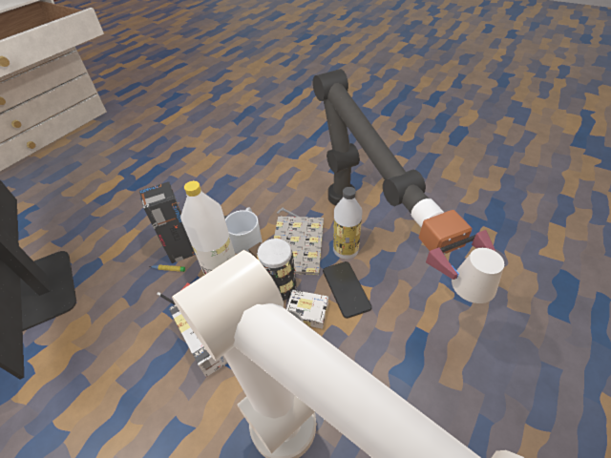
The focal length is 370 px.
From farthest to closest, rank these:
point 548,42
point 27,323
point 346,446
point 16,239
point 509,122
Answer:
point 548,42 > point 509,122 > point 16,239 > point 27,323 > point 346,446

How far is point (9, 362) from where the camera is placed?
69.8cm

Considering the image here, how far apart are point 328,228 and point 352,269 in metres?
0.163

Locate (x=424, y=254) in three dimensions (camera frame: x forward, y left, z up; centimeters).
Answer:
(99.5, -31.8, -6.8)

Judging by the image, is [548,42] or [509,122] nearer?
[509,122]

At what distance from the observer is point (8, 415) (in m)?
0.762

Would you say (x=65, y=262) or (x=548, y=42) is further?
(x=548, y=42)

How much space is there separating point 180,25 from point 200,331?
2.360 meters

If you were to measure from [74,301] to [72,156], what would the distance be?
688mm

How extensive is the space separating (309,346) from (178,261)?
682 mm

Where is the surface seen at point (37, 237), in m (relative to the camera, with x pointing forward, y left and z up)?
(1.101, 0.793, -0.024)

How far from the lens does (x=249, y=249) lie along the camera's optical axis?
0.983m

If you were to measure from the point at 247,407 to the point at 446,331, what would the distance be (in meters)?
0.482

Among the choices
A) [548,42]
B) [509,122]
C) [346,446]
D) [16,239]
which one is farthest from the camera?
[548,42]

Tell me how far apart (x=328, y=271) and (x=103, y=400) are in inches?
22.52

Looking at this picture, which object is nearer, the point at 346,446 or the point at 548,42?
the point at 346,446

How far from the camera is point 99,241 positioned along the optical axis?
3.535ft

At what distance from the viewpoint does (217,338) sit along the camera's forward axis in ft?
1.394

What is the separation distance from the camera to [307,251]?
100.4cm

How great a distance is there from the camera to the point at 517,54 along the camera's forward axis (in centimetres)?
177.8

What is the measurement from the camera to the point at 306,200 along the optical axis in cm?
115.6

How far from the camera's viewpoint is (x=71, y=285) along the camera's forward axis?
964 mm

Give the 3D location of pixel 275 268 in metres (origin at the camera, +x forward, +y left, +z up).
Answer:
(0.820, 0.066, -0.087)
